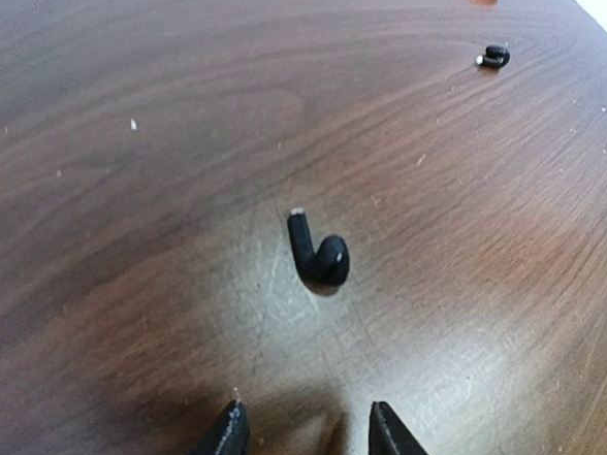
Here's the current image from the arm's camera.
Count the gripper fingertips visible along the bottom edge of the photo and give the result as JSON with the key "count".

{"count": 2}

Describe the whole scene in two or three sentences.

A dark brown wood-grain surface fills most of the view, with light reflecting off its lower right part. A small black object with a stem and a rounded end, like an earbud, lies near the middle, and a similar one lies toward the upper right. Two dark gripper tips show at the bottom, and a bit of something orange is just visible at the top edge.

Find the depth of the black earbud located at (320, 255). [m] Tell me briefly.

Estimated at 0.120 m.

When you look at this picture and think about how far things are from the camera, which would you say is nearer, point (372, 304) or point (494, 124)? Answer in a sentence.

Point (372, 304) is closest.

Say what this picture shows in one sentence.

Two small black objects that look like earbuds lie apart on a dark brown wood-grain surface, with the dark tips of a gripper at the bottom edge.

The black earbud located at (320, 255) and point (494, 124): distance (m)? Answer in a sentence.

My estimate is 0.139 m.

